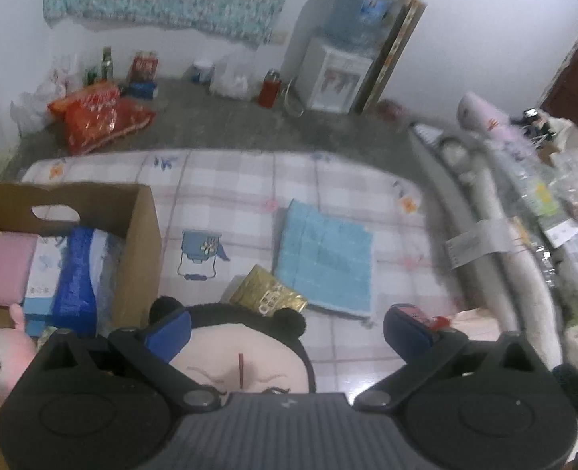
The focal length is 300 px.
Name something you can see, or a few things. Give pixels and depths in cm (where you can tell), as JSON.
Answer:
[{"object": "cardboard box", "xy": [138, 249], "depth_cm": 25.2}, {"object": "pink cushion", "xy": [6, 271]}, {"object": "blue pack", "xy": [75, 277], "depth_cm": 24.9}, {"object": "folded blue towel", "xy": [327, 259], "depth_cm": 40.9}, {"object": "black-haired doll", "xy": [245, 353], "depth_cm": 21.9}, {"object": "gold packet", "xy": [268, 294], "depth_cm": 33.4}]

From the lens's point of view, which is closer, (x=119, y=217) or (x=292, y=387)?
(x=292, y=387)

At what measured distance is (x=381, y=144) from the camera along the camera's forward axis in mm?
1520

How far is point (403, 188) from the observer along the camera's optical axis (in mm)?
541

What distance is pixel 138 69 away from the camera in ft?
4.237

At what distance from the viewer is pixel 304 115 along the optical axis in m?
1.477

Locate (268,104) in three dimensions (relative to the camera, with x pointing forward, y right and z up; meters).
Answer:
(1.435, -0.106, 0.672)

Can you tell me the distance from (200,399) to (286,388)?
7.23 inches

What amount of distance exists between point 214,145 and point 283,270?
936mm

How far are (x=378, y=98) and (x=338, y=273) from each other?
1624mm

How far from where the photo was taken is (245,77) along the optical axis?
4.617ft

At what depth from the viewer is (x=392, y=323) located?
126 mm

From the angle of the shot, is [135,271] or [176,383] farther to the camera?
[135,271]

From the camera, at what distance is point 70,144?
89.6cm

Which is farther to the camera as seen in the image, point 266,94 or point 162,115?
point 266,94

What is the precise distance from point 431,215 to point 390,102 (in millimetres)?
1520

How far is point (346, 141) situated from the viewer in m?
1.432

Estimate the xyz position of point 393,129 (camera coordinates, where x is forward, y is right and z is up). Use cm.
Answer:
(166.8, 63.6, 64.5)
